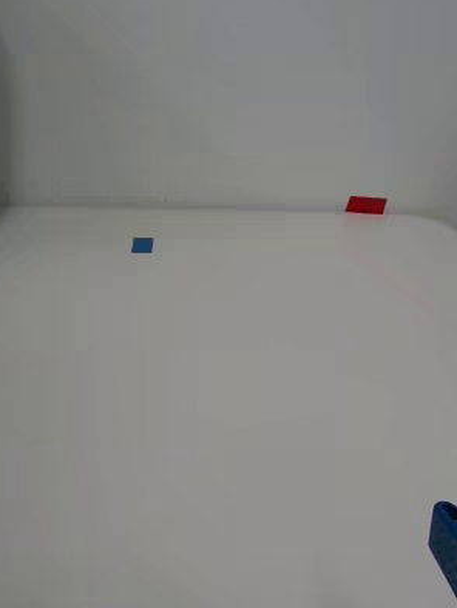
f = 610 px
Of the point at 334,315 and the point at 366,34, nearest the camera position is the point at 334,315.
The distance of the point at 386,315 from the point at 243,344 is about 0.128 metres.
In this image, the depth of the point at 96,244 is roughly 0.567 metres.
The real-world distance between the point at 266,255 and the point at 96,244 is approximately 0.158 metres.
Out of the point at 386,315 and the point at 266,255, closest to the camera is the point at 386,315.
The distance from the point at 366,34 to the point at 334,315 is 0.309 metres.
